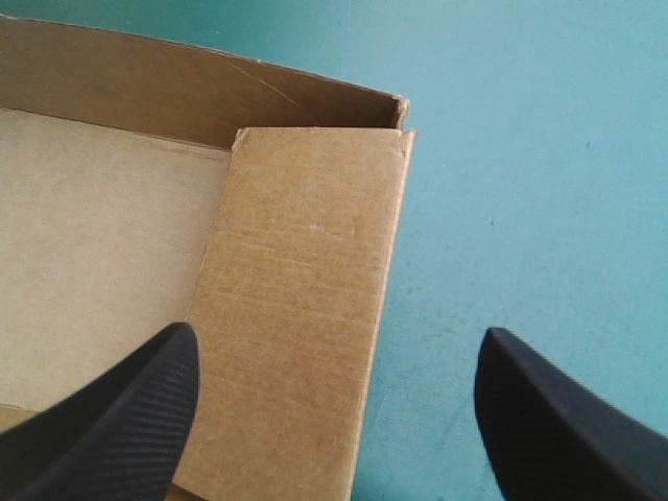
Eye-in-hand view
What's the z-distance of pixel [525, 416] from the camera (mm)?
96 mm
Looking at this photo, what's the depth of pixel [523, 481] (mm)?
97 mm
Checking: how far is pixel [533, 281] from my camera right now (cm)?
33.2 cm
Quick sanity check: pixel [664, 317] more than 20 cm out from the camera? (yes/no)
yes
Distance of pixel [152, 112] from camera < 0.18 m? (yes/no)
no
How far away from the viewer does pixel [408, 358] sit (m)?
0.321 m
